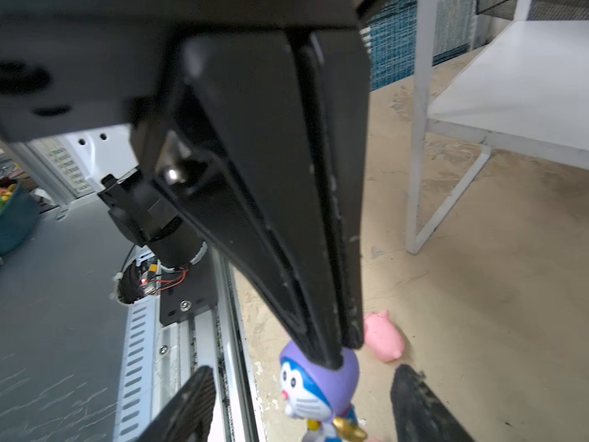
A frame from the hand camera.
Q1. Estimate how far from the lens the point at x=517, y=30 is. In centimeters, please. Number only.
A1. 27.6

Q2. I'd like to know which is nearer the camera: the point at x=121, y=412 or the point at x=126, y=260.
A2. point at x=121, y=412

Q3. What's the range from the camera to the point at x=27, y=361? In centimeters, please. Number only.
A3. 36.7

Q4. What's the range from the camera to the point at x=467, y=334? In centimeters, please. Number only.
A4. 25.9

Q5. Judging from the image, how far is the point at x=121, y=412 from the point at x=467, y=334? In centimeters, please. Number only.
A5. 34.9

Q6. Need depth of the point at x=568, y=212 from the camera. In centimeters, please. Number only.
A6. 31.3

